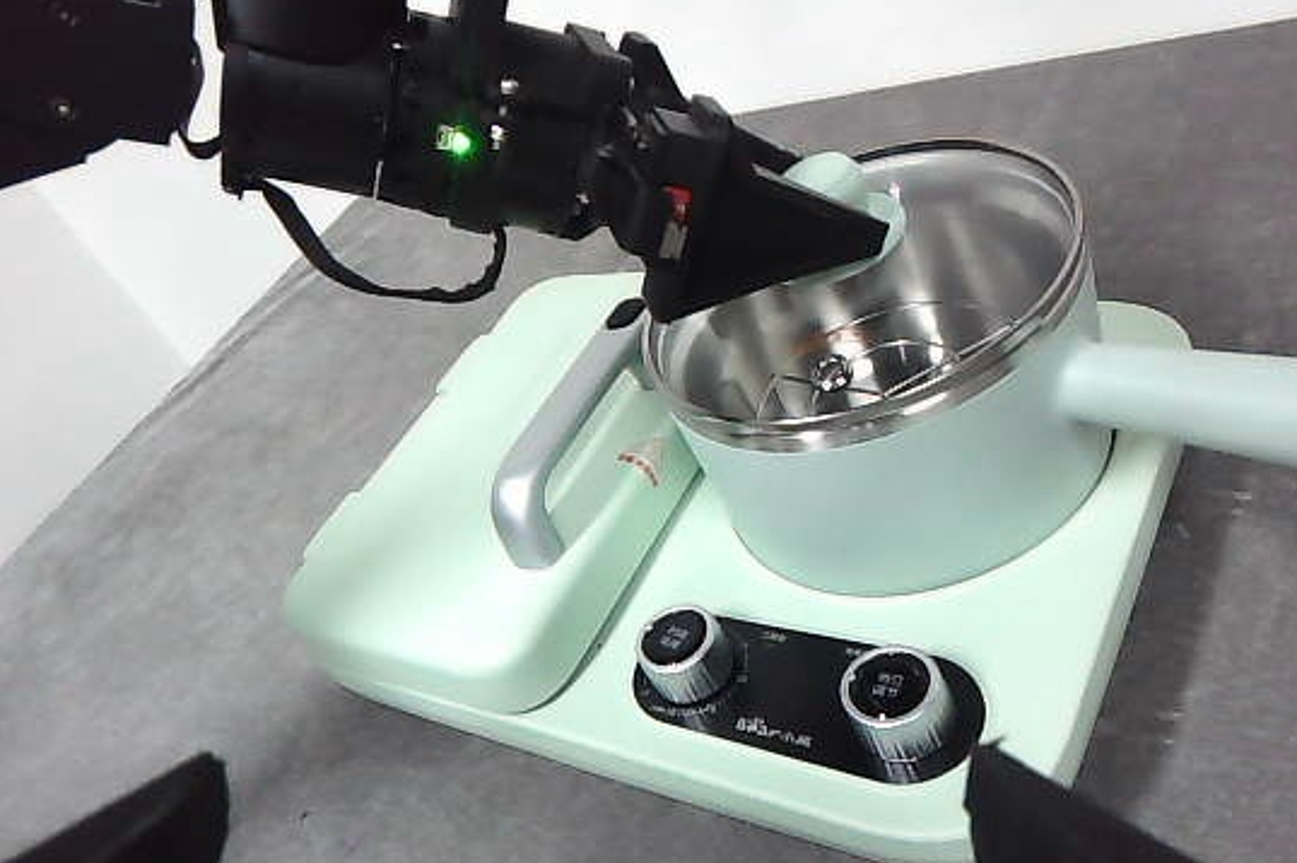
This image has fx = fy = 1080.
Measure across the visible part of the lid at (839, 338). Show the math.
Real size ≈ 14.9 cm
Endpoints: (717, 437), (1054, 167)
Apparent size = √((1054 - 717)² + (437 - 167)²) = 432 px
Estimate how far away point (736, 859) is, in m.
0.420
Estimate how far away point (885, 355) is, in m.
0.416
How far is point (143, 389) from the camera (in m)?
1.553
